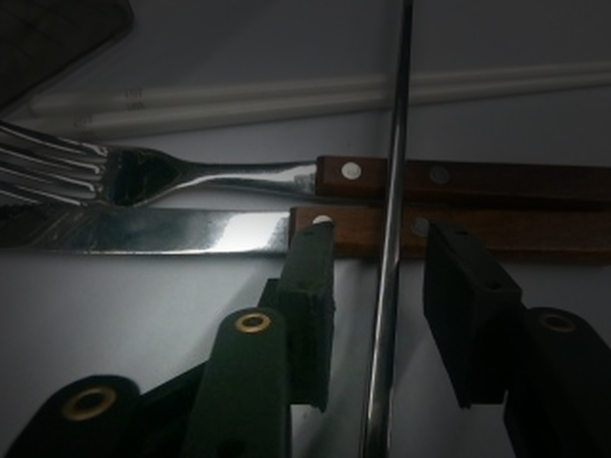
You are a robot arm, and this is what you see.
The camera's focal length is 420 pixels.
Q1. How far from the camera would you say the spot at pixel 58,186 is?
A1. about 0.131 m

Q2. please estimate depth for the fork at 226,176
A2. about 0.132 m

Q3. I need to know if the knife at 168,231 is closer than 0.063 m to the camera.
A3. no

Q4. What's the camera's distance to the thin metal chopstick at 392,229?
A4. about 0.115 m

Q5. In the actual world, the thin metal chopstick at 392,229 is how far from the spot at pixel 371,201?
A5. about 0.014 m

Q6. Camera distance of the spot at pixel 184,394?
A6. about 0.066 m

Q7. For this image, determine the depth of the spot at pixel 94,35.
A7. about 0.155 m

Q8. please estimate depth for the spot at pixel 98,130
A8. about 0.139 m

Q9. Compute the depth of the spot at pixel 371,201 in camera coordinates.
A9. about 0.126 m

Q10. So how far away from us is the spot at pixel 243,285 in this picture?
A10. about 0.120 m

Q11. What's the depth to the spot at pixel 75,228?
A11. about 0.123 m

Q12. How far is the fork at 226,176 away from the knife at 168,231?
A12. about 0.024 m

